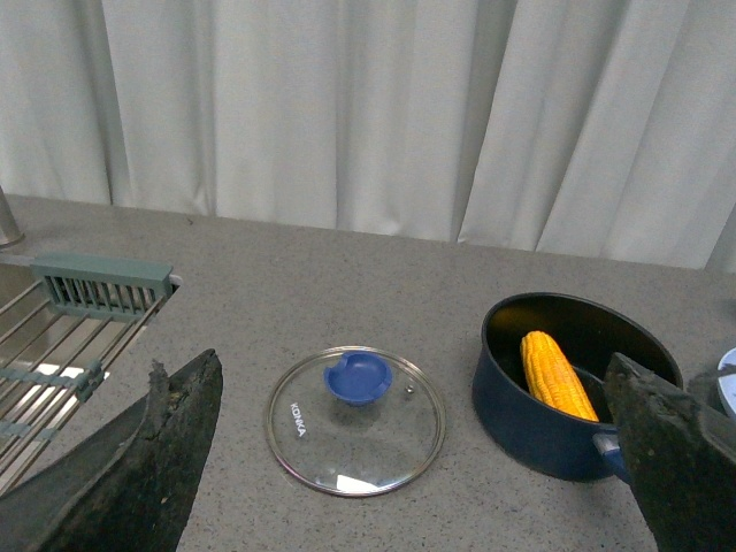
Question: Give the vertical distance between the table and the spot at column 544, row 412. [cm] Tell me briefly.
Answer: It's 7.7 cm up.

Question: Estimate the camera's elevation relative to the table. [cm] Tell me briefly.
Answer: It's 35.1 cm up.

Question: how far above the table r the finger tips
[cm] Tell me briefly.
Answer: The tips are 28.0 cm up.

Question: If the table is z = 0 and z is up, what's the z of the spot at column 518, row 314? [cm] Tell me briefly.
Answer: Its height is 6.5 cm.

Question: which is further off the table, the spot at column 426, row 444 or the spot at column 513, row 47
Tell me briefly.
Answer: It's the spot at column 513, row 47.

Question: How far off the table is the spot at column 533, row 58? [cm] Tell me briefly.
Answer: Its height is 27.8 cm.

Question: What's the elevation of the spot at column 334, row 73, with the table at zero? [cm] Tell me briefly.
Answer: Its height is 23.9 cm.

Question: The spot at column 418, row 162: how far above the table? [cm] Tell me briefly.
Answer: Its height is 12.9 cm.

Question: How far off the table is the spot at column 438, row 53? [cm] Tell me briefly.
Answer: Its height is 27.5 cm.

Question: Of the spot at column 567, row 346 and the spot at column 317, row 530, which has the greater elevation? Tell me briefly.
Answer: It's the spot at column 567, row 346.

